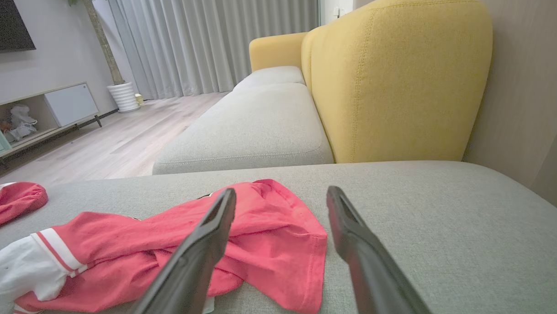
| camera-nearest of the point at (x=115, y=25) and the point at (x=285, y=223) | The point at (x=285, y=223) |
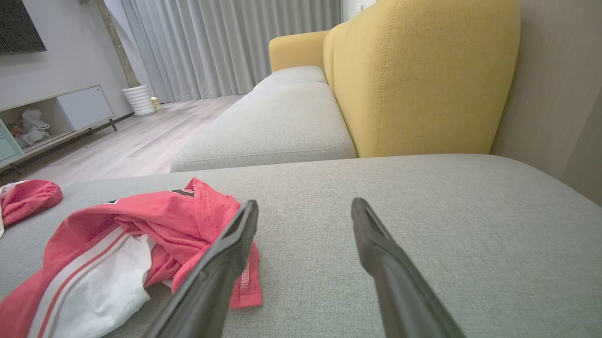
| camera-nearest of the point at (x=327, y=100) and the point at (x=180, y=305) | The point at (x=180, y=305) |
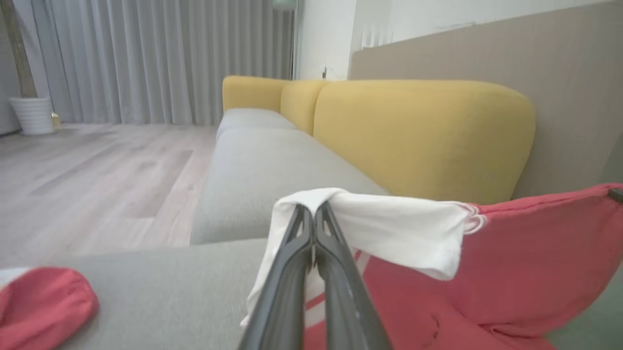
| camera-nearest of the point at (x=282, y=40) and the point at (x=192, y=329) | The point at (x=192, y=329) |
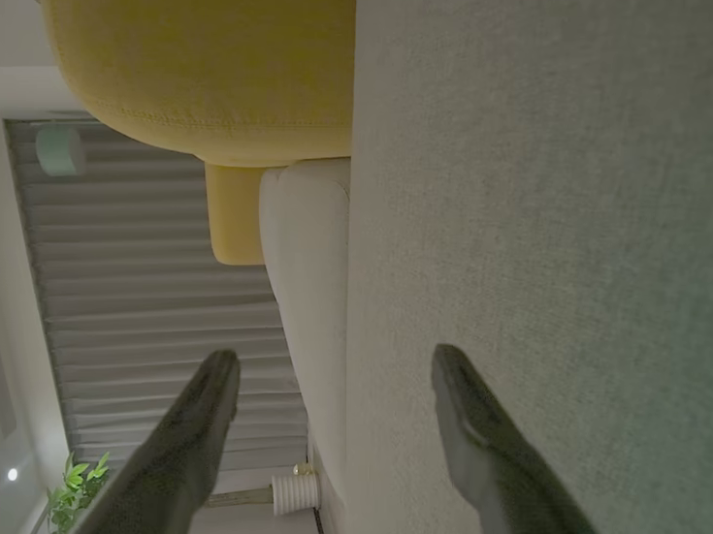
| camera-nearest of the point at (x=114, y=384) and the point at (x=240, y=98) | The point at (x=240, y=98) |
